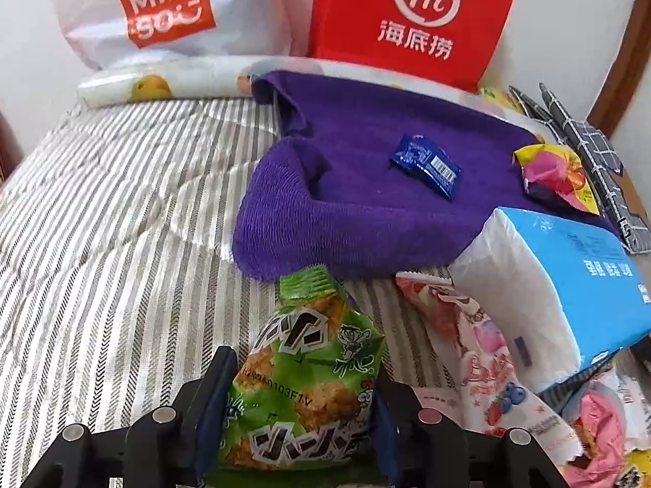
[request] A laser rangefinder at the camera fires one pulse that strikes both the green snack packet at (305,387) and the blue candy wrapper. Does the reflection off the green snack packet at (305,387) come back later?
[reply] no
[request] Which would a vertical shutter slit moving right-to-left across the frame expose last, the blue tissue pack or the green snack packet at (305,387)?
[reply] the green snack packet
[request] Would the claim 'the green snack packet at (305,387) sits to the left of the blue candy wrapper from the camera's view' be a mistake?
[reply] no
[request] Suppose a cable pulls the blue tissue pack and the blue candy wrapper toward the lens at the same speed. Does the blue candy wrapper arrive first?
[reply] no
[request] The blue candy wrapper should sit in the middle of the final image. Adding canvas is not allowed, only trimming: which side, right or left?
[reply] left
[request] If you swept your eyes up from the bottom edge of the picture, which of the blue candy wrapper or the green snack packet at (305,387) would you come to first?
[reply] the green snack packet
